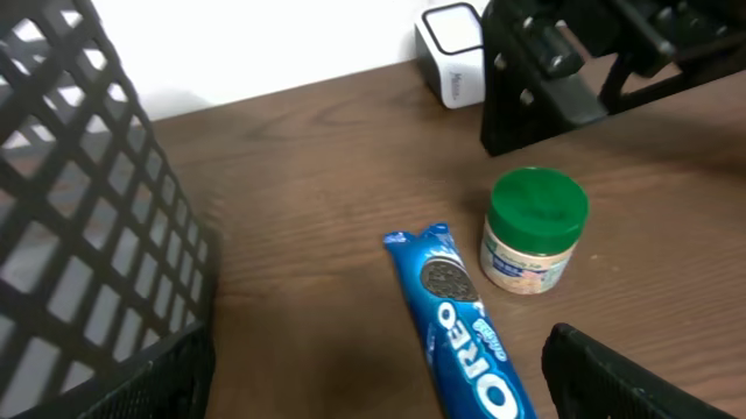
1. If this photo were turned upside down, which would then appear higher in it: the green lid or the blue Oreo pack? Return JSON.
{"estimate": "the blue Oreo pack"}
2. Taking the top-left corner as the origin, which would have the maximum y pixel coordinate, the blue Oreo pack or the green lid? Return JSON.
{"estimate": "the blue Oreo pack"}
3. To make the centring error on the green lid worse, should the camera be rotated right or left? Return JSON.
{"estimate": "left"}
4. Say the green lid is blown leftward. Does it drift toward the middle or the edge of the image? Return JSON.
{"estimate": "the middle"}
